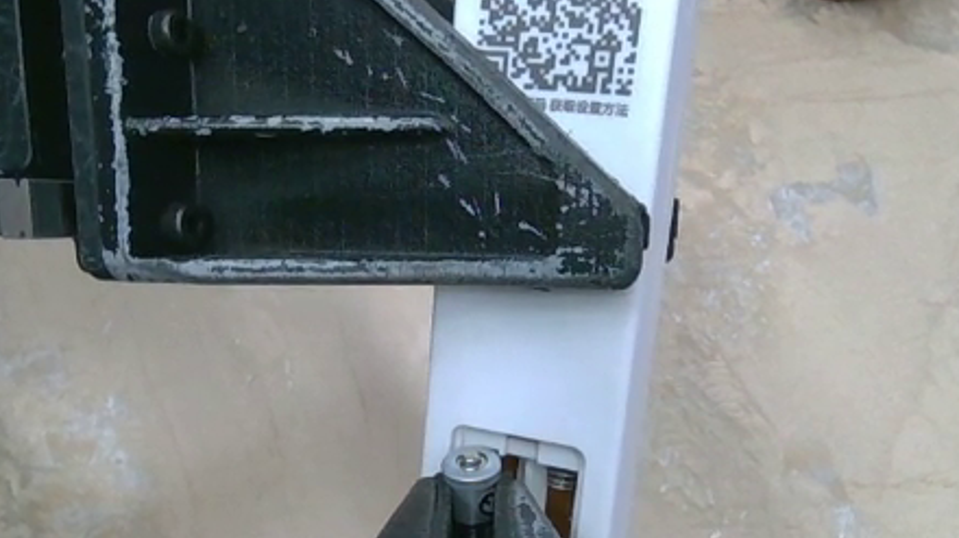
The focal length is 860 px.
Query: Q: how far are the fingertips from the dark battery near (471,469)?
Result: 1.3 centimeters
